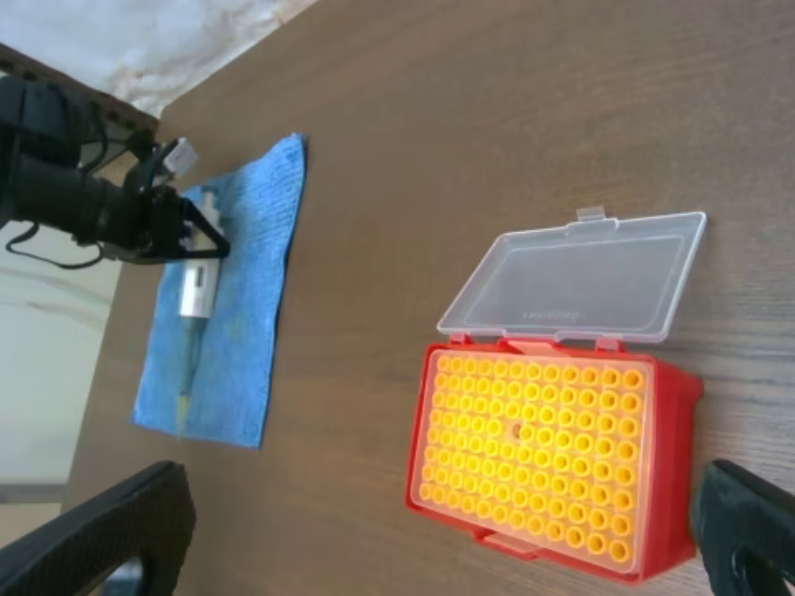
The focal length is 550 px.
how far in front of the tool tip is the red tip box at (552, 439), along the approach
That'd be 0.103 m.
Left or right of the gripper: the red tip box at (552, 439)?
Right for the red tip box at (552, 439).
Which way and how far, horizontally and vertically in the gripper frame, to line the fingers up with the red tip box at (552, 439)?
You'd move 0.045 m to the right and 0.086 m down.
